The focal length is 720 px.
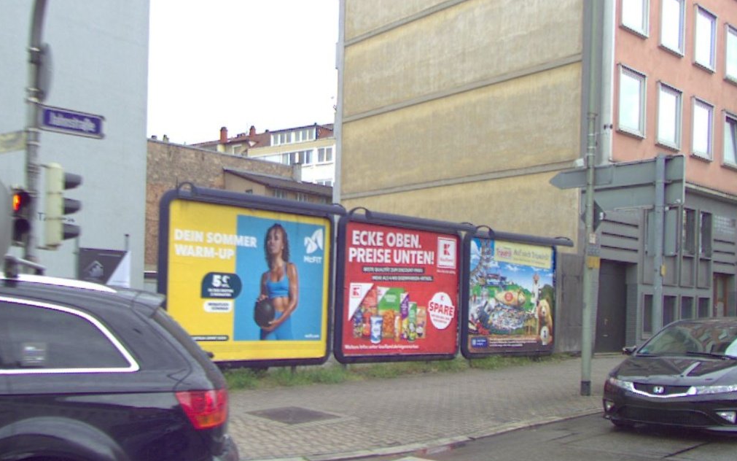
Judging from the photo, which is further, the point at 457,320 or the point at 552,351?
the point at 552,351

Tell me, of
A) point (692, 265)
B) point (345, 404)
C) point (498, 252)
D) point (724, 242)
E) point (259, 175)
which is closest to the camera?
point (345, 404)

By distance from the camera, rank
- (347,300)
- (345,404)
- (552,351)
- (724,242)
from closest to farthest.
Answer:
(345,404) < (347,300) < (552,351) < (724,242)

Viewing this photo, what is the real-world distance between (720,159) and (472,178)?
8.70 metres

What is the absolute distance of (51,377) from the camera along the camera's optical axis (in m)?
3.41

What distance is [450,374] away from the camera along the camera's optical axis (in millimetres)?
15199

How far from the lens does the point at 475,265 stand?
16969 millimetres

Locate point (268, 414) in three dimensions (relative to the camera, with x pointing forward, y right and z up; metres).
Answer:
(9.51, -1.33, -2.38)

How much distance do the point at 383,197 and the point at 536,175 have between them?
5.88 m

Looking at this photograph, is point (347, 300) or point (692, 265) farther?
point (692, 265)

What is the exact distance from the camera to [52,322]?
371 centimetres

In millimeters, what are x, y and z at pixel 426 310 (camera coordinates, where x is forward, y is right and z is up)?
(15734, 1212, -1646)

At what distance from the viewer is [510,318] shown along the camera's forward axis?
58.5 ft

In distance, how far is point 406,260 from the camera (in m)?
15.3

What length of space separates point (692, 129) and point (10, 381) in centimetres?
2498

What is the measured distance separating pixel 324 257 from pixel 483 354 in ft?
17.3

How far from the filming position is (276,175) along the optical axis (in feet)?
197

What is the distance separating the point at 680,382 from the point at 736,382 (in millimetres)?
635

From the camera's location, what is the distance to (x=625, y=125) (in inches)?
861

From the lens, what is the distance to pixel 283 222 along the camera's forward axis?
13.0m

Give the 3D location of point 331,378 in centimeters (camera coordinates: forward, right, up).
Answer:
(1343, -69, -264)

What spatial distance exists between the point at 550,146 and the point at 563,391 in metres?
11.1

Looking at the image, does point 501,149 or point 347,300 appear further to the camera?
point 501,149
